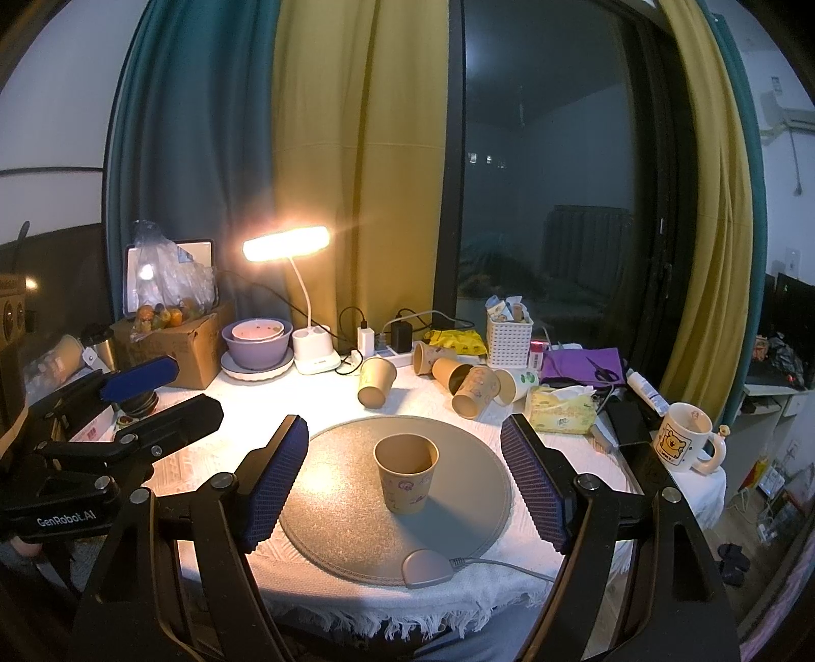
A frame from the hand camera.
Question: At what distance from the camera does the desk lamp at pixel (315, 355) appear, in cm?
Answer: roughly 71.1 cm

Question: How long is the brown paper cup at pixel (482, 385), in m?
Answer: roughly 0.100 m

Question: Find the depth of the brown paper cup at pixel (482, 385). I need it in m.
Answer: roughly 0.539 m

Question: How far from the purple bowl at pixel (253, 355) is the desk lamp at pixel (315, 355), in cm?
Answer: roughly 15.1 cm

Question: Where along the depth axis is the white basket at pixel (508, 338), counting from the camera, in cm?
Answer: roughly 69.4 cm

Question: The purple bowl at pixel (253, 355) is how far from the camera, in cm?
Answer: roughly 61.0 cm

